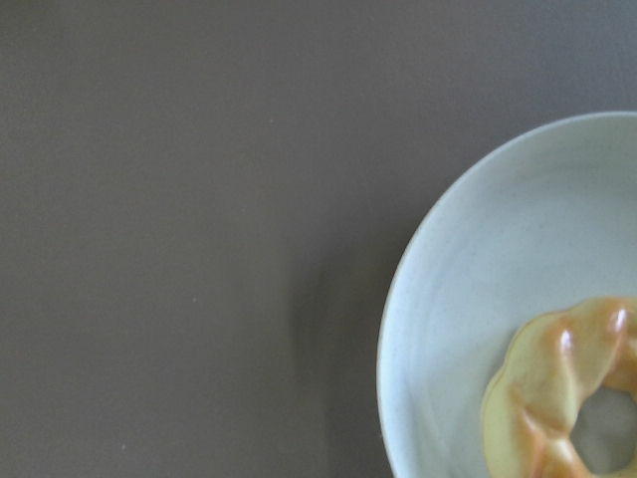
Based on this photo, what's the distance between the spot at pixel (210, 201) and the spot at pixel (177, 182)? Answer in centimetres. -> ~1.7 centimetres
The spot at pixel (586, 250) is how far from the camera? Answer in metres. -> ~0.202 metres
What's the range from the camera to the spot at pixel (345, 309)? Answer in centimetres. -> ~20.5 centimetres
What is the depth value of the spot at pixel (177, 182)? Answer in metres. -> ~0.207 metres
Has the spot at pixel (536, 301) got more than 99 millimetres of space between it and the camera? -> Yep
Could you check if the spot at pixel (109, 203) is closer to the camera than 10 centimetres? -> Nope
